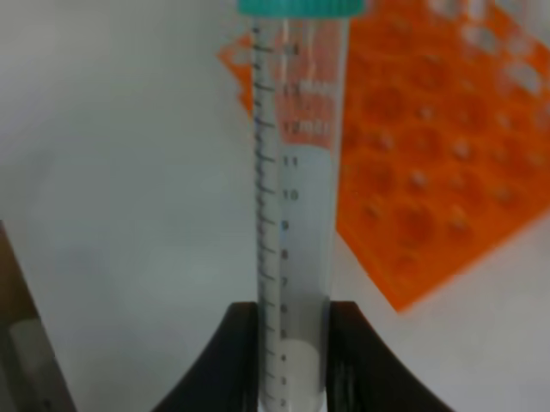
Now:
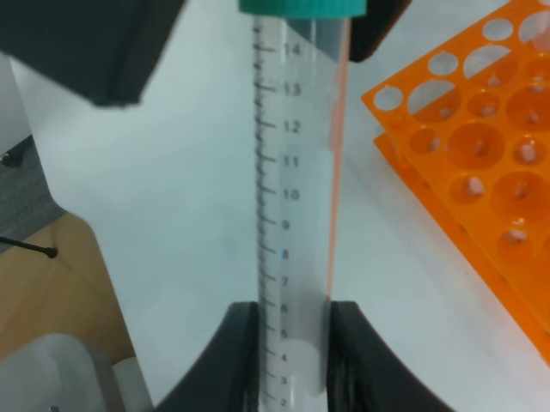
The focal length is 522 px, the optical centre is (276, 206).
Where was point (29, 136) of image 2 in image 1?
out of view
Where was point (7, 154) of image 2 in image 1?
out of view
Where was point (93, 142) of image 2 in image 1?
out of view
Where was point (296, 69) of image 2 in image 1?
moved
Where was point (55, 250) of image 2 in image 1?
out of view
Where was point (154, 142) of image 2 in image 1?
[39, 92]
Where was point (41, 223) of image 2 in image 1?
out of view
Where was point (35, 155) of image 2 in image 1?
out of view
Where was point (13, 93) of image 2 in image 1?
out of view
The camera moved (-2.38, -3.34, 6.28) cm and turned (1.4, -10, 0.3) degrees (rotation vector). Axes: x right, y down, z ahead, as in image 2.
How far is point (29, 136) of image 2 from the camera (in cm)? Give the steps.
Same point in image 1: out of view, so can't triangulate
Estimated depth ~ 137.6 cm
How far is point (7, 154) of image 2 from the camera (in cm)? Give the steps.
Same point in image 1: out of view, so can't triangulate
Estimated depth ~ 140.8 cm
